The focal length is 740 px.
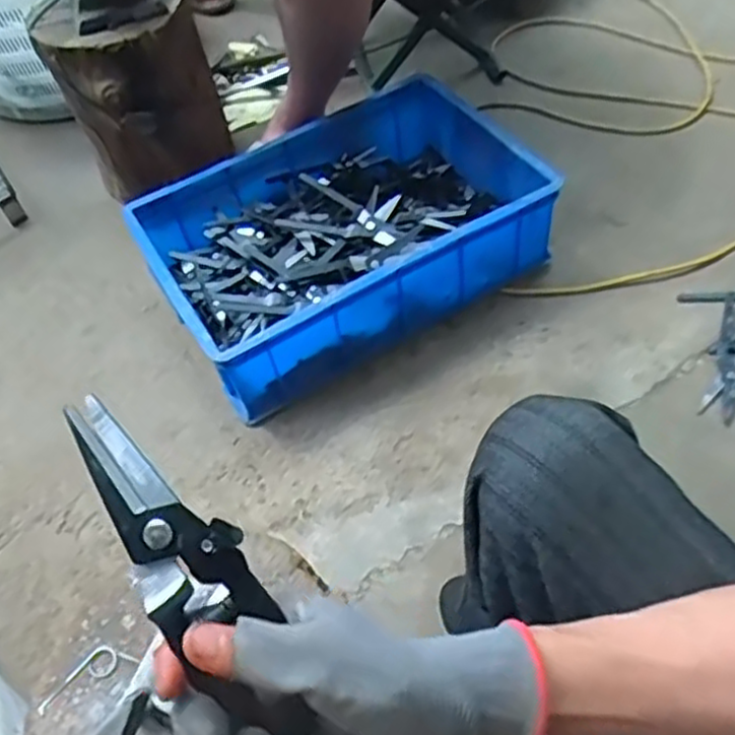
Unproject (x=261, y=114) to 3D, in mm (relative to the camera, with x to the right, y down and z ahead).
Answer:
(-198, -473, 1386)

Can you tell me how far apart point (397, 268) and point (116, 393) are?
432 mm

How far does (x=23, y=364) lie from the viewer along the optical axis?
1.136 metres

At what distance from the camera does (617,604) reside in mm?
379

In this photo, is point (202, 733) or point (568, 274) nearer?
point (202, 733)

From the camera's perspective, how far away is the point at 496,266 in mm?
1033

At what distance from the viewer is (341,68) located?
3.535ft

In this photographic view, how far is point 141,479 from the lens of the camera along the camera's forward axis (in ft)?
1.048

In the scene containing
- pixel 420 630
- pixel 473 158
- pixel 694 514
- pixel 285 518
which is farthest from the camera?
pixel 473 158

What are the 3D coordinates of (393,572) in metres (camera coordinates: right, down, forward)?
(0.029, 0.229, 0.833)

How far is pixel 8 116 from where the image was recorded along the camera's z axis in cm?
147.9

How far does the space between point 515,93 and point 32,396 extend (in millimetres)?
970

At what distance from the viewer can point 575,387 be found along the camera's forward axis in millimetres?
975

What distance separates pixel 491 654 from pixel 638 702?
6.6cm

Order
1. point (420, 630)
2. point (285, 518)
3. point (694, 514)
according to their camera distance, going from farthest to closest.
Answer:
point (285, 518) > point (420, 630) > point (694, 514)

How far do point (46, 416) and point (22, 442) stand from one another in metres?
0.045

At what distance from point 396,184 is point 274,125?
9.57 inches

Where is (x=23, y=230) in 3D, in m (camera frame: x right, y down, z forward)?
(-0.603, -0.240, 1.303)

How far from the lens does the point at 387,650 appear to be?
30.9cm

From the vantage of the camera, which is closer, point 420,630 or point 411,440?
point 420,630

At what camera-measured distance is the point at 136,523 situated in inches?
12.33

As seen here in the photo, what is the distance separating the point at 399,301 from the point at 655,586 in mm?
649

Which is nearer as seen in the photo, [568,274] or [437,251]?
[437,251]
